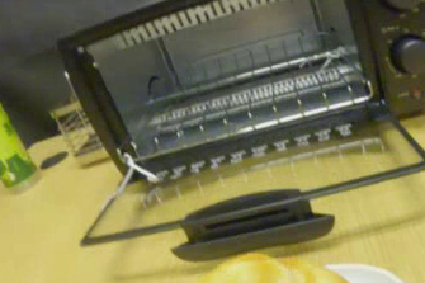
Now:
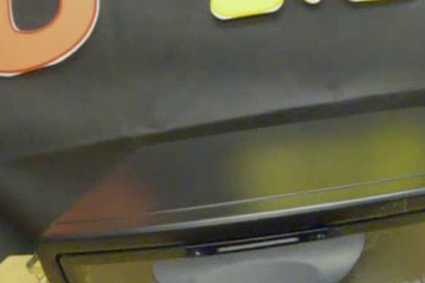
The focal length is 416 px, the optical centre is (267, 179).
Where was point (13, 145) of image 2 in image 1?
[27, 47]
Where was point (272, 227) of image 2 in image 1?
out of view
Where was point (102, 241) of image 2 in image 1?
[105, 25]
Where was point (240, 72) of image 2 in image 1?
out of view
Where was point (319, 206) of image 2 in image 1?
out of view
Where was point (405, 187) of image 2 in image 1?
out of view
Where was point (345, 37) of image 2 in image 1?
out of view
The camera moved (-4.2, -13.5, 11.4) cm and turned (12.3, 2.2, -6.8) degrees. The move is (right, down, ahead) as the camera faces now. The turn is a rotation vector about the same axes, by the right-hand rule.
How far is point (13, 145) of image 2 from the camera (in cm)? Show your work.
Match in image 1: (27, 47)
Lens distortion: too large to triangulate
Depth ≈ 59.6 cm
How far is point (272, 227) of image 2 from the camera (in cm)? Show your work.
Match in image 1: out of view, so can't triangulate
Depth ≈ 21.1 cm
